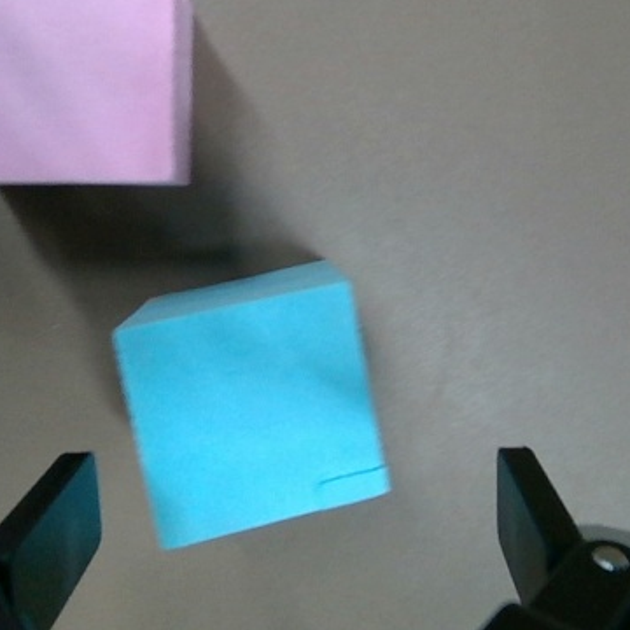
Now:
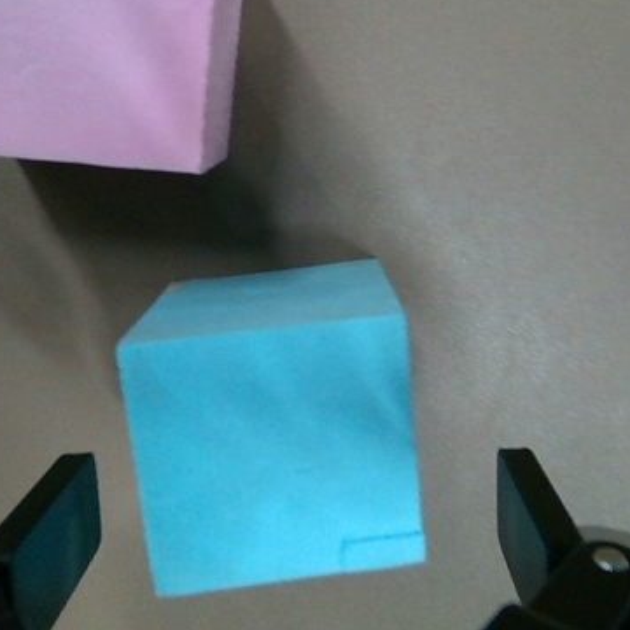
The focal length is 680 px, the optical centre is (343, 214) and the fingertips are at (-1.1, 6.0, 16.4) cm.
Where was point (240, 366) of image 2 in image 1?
[219, 337]
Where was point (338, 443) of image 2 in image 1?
[306, 396]
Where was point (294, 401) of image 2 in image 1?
[266, 363]
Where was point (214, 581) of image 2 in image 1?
[210, 530]
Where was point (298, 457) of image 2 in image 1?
[273, 412]
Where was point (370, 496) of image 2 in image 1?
[336, 439]
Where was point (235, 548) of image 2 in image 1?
[226, 498]
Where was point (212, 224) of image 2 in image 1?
[181, 245]
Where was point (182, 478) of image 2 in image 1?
[176, 441]
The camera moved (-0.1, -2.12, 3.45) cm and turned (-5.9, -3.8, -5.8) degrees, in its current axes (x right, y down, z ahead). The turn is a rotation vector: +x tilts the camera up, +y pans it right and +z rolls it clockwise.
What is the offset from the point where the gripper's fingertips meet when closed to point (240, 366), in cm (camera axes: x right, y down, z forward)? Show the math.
Same point in image 1: (219, 337)
Lens distortion: small
With the camera's turn undone = (219, 337) rotated by (5.9, 3.8, 5.8) degrees = (258, 254)
Disparity in y = 254 - 366 = -112 px
Pixels from centre = 254 - 214 = 40 px
Depth = (focal length · move down - pixels from centre · move ahead) / disparity = (680 · (-2.12) - 40 · 3.45) / (-112) = (-1441.6 - 138) / (-112) = -1579.6 / (-112) = 14.1 cm
Right of the camera = (x - centre x) · depth / focal length = (240 - 343) · 14.1 / 680 = -2.1 cm
Down from the camera = (y - centre y) · depth / focal length = (366 - 214) · 14.1 / 680 = 3.2 cm
From the fingertips = (right, down, depth) - fingertips = (-2.1, 3.2, 14.1) - (-1.1, 6.0, 16.4) = (-1.0, -2.8, -2.3) cm
If I closed now, would that point be between the fingertips? no
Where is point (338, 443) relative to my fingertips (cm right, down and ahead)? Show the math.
Same point in image 1: (306, 396)
Lens distortion: small
With the camera's turn undone = (306, 396) rotated by (5.9, 3.8, 5.8) degrees = (337, 320)
Disparity in y = 320 - 443 = -123 px
Pixels from centre = 320 - 214 = 106 px
Depth = (focal length · move down - pixels from centre · move ahead) / disparity = (680 · (-2.12) - 106 · 3.45) / (-123) = (-1441.6 - 365.7) / (-123) = -1807.3 / (-123) = 14.7 cm
Right of the camera = (x - centre x) · depth / focal length = (338 - 343) · 14.7 / 680 = -0.1 cm
Down from the camera = (y - centre y) · depth / focal length = (443 - 214) · 14.7 / 680 = 5.0 cm
From the fingertips = (right, down, depth) - fingertips = (-0.1, 5.0, 14.7) - (-1.1, 6.0, 16.4) = (1.0, -1.0, -1.7) cm
If I closed now, would that point be between the fingertips? maybe
